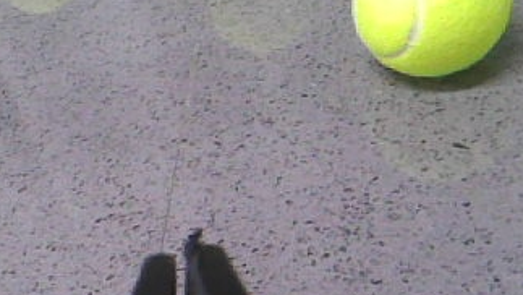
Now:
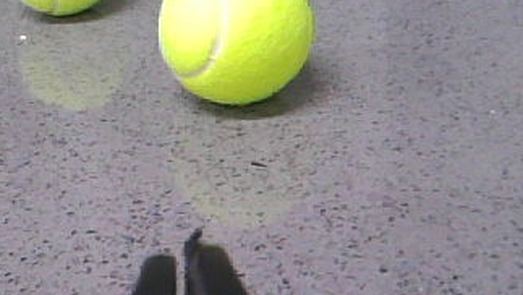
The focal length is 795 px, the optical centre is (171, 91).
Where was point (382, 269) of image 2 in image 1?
out of view
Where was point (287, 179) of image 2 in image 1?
[490, 163]
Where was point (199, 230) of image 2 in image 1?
[410, 223]
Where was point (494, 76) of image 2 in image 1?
out of view
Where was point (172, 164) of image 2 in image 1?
[375, 146]
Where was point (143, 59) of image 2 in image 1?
[333, 18]
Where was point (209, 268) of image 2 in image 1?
on the gripper
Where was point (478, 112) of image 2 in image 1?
out of view
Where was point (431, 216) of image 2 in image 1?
out of view
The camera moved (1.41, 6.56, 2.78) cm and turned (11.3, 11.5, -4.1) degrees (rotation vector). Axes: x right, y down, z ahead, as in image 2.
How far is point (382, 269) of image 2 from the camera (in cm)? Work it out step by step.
Same point in image 1: out of view, so can't triangulate
Depth: about 24.4 cm
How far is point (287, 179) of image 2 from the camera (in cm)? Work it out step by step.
Same point in image 1: (490, 163)
Lens distortion: small
Corrected for the turn = (490, 163) rotated by (-11.3, -11.5, 4.1) degrees = (314, 334)
Parallax in y = 334 - 179 = 155 px
Pixels from centre = 334 - 91 = 243 px
Depth = (focal length * move down - pixels from centre * move ahead) / parallax = (795 * 6.56 - 243 * 2.78) / 155 = (5215.2 - 675.54) / 155 = 4539.66 / 155 = 29.3 cm
